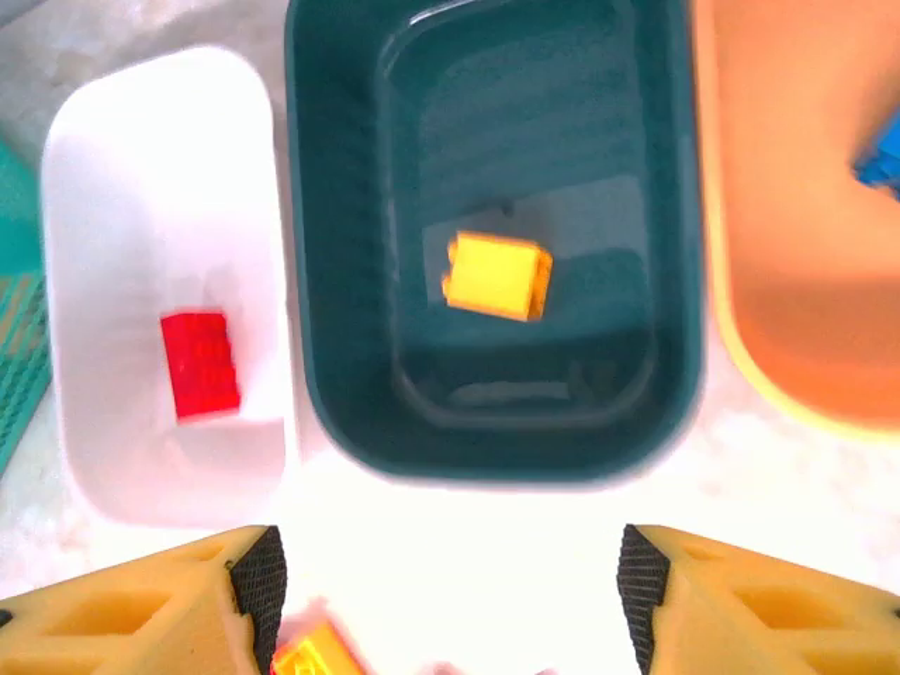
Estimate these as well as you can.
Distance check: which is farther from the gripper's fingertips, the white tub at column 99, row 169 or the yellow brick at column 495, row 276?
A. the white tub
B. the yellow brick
A
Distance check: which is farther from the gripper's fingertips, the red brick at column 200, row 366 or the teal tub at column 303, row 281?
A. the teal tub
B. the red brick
B
